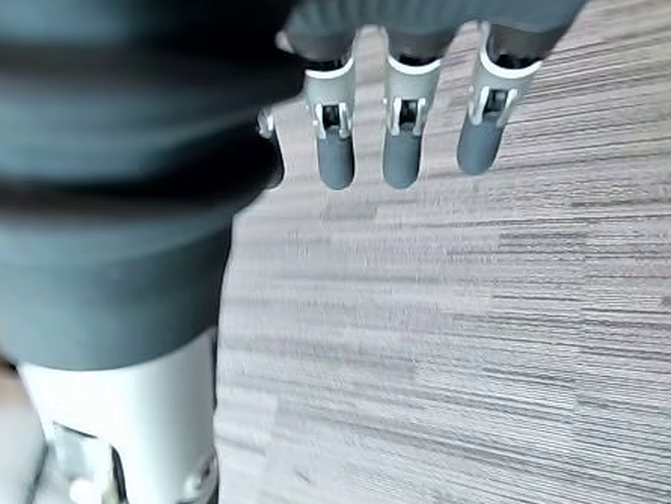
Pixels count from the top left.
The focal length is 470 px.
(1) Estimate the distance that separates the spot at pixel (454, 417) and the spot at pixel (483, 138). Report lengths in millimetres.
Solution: 527 mm.
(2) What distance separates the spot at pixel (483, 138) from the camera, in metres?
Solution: 0.171 m.
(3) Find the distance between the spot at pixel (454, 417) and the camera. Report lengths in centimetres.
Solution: 62.0 cm.
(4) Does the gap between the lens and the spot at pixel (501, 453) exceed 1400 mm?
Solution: No.
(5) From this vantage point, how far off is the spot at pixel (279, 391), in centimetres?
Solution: 76.0 cm.
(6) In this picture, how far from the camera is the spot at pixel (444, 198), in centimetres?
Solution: 74.1 cm.
